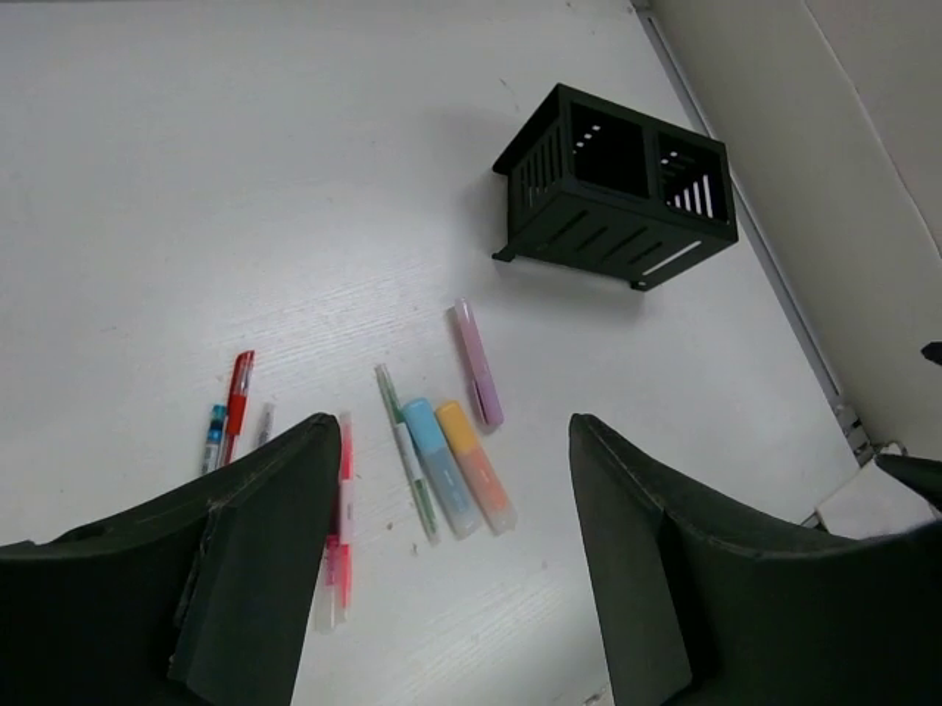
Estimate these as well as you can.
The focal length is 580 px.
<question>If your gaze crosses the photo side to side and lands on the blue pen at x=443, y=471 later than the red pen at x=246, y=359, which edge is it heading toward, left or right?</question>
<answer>right</answer>
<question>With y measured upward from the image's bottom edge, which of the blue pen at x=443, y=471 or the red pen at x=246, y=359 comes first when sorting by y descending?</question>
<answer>the red pen</answer>
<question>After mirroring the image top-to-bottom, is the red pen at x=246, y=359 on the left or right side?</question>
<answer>left</answer>
